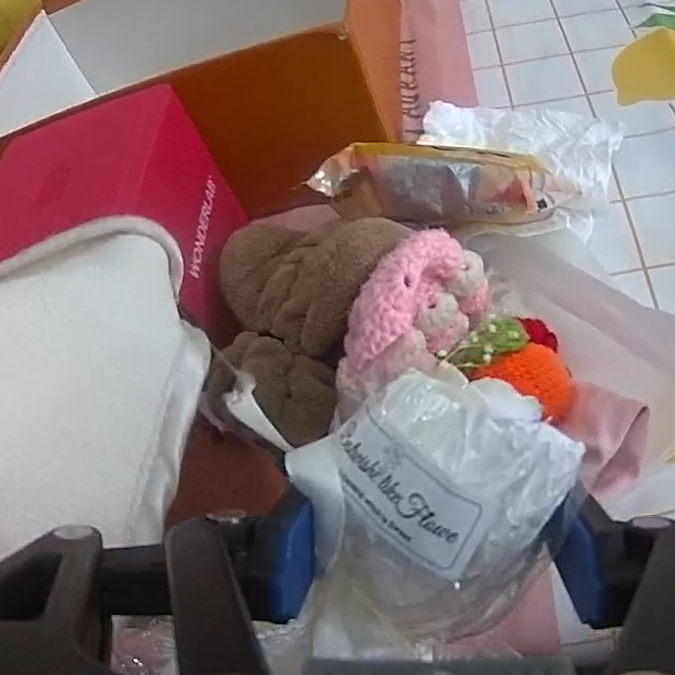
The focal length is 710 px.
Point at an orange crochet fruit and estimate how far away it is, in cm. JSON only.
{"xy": [533, 369], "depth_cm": 27.9}
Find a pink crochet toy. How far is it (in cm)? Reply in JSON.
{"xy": [423, 297], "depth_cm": 28.2}
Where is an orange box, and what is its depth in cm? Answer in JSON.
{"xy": [271, 16], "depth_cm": 51.4}
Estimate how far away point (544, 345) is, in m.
0.292
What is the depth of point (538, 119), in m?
0.391
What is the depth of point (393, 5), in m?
0.476
